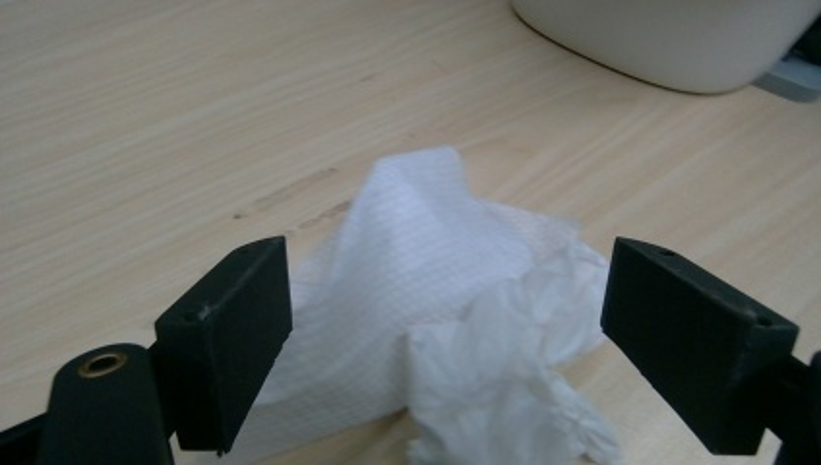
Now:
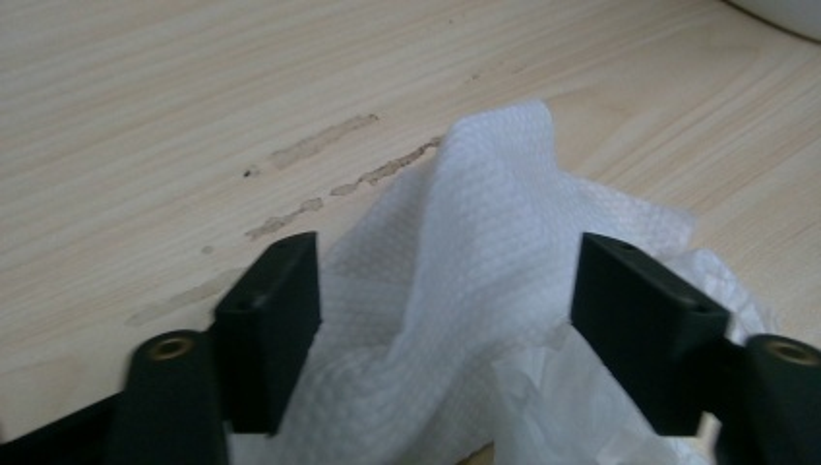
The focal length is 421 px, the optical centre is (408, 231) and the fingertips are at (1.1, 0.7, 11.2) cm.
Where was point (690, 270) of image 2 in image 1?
[565, 257]
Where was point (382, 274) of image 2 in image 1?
[332, 277]
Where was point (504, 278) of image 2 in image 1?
[417, 268]
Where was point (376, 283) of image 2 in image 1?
[326, 286]
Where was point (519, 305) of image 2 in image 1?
[433, 288]
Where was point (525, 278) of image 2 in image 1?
[435, 268]
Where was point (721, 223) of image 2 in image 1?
[606, 228]
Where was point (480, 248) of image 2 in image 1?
[396, 247]
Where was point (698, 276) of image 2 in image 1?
[571, 261]
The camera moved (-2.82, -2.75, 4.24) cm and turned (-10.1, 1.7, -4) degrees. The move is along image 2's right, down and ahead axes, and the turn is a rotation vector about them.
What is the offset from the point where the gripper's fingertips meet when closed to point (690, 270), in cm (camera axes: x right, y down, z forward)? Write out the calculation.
Match in image 1: (565, 257)
Lens distortion: small
Without the rotation = (565, 257) rotated by (10.1, -1.7, 4) degrees = (552, 193)
Disparity in x = 552 - 690 = -138 px
Pixels from centre = 552 - 408 = 144 px
Depth = (focal length * move right - pixels from centre * move ahead) / disparity = (421 * (-2.82) - 144 * 4.24) / (-138) = (-1187.22 - 610.56) / (-138) = -1797.78 / (-138) = 13.0 cm
Right of the camera = (x - centre x) * depth / focal length = (690 - 408) * 13.0 / 421 = 8.7 cm
Down from the camera = (y - centre y) * depth / focal length = (270 - 231) * 13.0 / 421 = 1.2 cm
From the fingertips = (right, down, depth) - fingertips = (8.7, 1.2, 13.0) - (1.1, 0.7, 11.2) = (7.6, 0.5, 1.8) cm
Between the fingers? no
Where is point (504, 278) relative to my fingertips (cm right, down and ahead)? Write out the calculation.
Match in image 1: (417, 268)
Lens distortion: small
Without the rotation = (417, 268) rotated by (10.1, -1.7, 4) degrees = (404, 194)
Disparity in x = 404 - 504 = -100 px
Pixels from centre = 404 - 408 = -4 px
Depth = (focal length * move right - pixels from centre * move ahead) / disparity = (421 * (-2.82) - (-4) * 4.24) / (-100) = (-1187.22 - (-16.96)) / (-100) = -1170.26 / (-100) = 11.7 cm
Right of the camera = (x - centre x) * depth / focal length = (504 - 408) * 11.7 / 421 = 2.7 cm
Down from the camera = (y - centre y) * depth / focal length = (278 - 231) * 11.7 / 421 = 1.3 cm
From the fingertips = (right, down, depth) - fingertips = (2.7, 1.3, 11.7) - (1.1, 0.7, 11.2) = (1.6, 0.6, 0.5) cm
Between the fingers? yes
